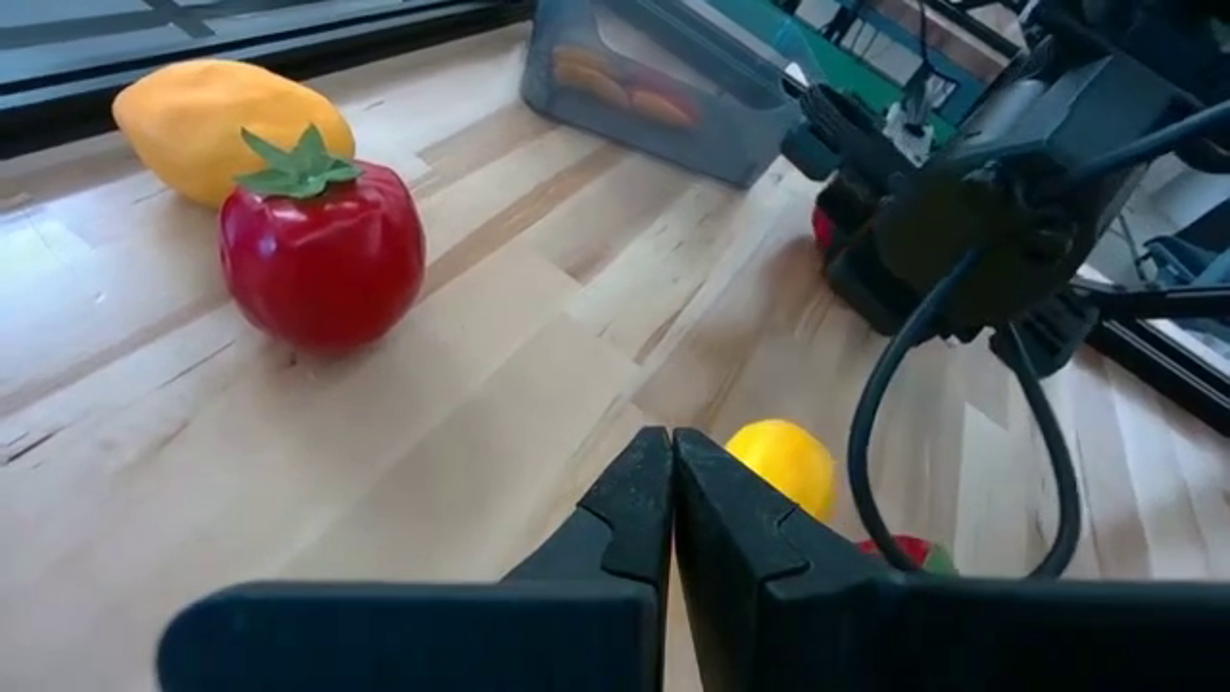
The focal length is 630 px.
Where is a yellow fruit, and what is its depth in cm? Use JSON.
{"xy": [195, 102], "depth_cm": 21.3}
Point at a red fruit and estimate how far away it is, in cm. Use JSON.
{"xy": [321, 227], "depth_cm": 18.8}
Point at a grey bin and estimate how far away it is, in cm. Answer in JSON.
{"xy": [694, 104], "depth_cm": 39.0}
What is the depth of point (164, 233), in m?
0.23
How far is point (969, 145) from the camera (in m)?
0.20
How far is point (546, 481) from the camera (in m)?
0.23
